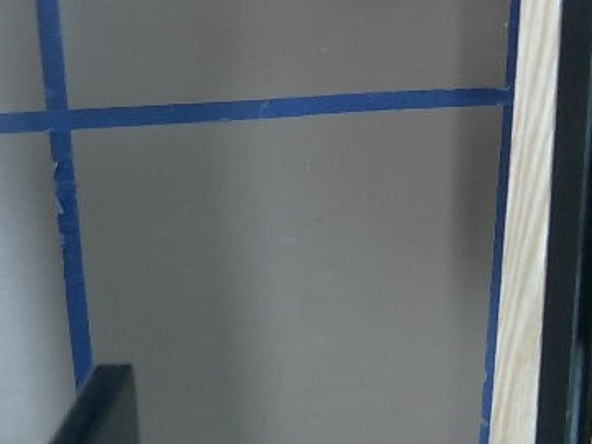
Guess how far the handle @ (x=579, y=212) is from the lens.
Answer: The depth is 15.7 centimeters.
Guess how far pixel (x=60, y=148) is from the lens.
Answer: The depth is 37.0 centimeters.
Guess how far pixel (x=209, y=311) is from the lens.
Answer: The depth is 41.6 centimeters.
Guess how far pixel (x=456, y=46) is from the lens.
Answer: The depth is 40.1 centimeters.
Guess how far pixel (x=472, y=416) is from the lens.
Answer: The depth is 48.3 centimeters.
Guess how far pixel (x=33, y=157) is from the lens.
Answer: The depth is 36.8 centimeters.
